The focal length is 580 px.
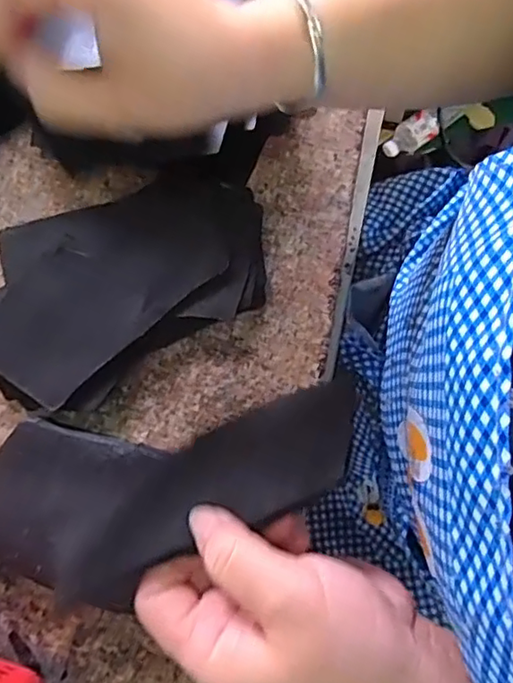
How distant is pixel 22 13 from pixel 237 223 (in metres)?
0.186

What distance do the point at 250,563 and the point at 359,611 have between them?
4.4cm

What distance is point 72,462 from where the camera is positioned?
35.2 centimetres

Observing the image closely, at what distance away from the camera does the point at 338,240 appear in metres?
0.372

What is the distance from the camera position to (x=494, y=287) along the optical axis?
0.604ft

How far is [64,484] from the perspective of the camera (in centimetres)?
35.0

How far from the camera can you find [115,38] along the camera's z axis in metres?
0.212

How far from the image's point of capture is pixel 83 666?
1.185ft

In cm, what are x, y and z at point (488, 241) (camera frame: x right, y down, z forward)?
(8.2, -3.7, 19.5)

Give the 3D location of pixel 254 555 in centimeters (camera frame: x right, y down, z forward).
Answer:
(0.1, 7.7, 23.6)

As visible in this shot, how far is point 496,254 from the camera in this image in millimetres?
187

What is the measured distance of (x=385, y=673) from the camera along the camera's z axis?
8.93 inches

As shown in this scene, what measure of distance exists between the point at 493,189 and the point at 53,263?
0.271 metres

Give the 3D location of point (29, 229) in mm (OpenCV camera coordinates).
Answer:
(-143, -76, 375)

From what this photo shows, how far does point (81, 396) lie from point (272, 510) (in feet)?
0.534

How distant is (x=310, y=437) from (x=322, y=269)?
0.131 metres

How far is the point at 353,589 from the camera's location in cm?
23.7
